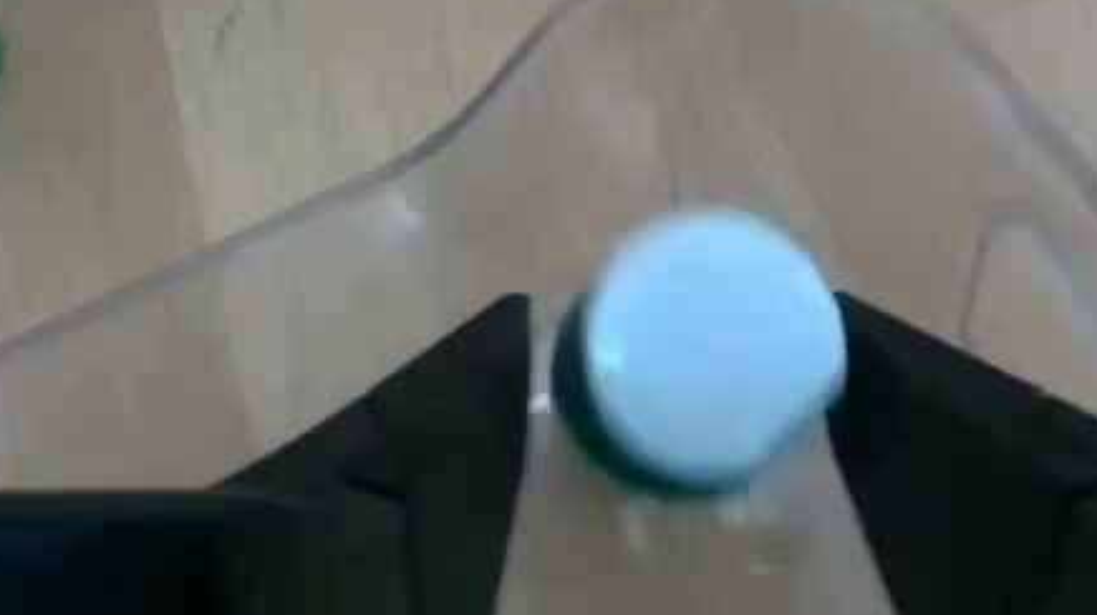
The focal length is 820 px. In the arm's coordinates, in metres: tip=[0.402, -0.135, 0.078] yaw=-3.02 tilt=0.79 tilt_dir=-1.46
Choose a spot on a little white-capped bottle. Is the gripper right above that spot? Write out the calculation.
Little white-capped bottle: at (702, 354)
Going straight down, the gripper lands at: (670, 329)
Offset right in the image ≈ 0.000 m
Offset up in the image ≈ -0.009 m
Image right, in the arm's axes = (cos(yaw), sin(yaw)) = (cos(-3.02), sin(-3.02)) = (-0.993, -0.121)
Image up, in the arm's axes = (-sin(yaw), cos(yaw)) = (0.121, -0.993)
Move = offset right × image right + offset up × image up = 0.000 × (-0.993, -0.121) + (-0.009) × (0.121, -0.993) = (-0.001, 0.009) m
Goal = tip + move = (0.402, -0.135) + (-0.001, 0.009) = (0.401, -0.126) m
Distance to move = √((-0.001)² + 0.009²) = 0.009 m
Lined up (within 0.02 m)? 0.009 < 0.02, so yes
